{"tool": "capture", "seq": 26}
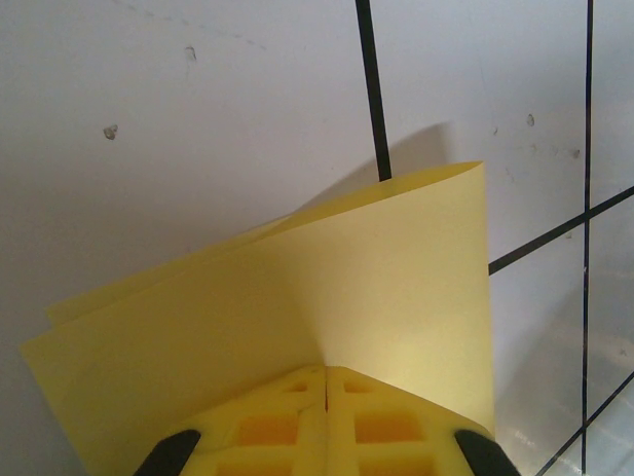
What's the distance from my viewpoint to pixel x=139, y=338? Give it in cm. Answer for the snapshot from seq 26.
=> 6.9 cm
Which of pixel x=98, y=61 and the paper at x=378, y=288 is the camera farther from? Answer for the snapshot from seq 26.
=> the paper at x=378, y=288
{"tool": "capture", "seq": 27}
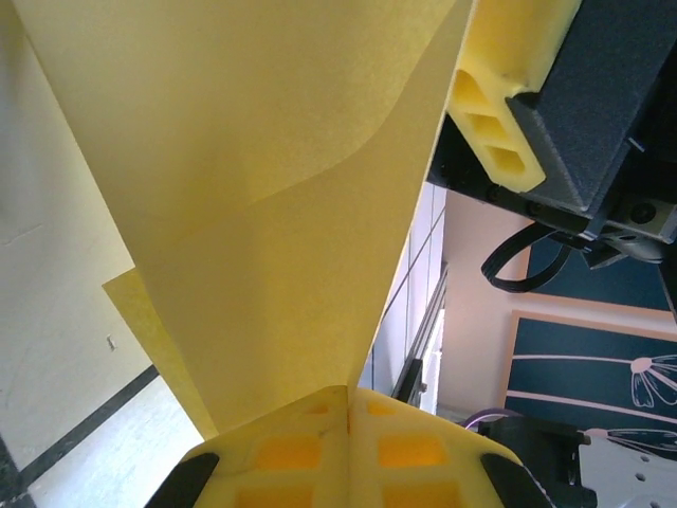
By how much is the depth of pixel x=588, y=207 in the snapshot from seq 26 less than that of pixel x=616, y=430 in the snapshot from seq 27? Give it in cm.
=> 47.7 cm
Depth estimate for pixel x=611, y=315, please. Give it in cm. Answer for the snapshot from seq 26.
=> 18.3 cm
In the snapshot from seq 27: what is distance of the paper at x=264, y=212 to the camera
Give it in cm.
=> 8.4 cm
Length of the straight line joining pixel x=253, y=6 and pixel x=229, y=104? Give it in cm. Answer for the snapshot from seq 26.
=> 1.8 cm
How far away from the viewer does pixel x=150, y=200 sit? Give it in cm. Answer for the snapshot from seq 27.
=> 7.6 cm
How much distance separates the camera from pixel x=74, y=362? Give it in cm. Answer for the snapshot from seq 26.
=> 6.5 cm
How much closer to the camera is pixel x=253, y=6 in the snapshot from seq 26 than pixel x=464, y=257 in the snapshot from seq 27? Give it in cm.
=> 54.1 cm
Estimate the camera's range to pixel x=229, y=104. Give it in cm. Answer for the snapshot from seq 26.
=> 7.4 cm
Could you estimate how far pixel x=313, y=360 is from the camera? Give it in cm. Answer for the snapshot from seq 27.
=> 9.3 cm
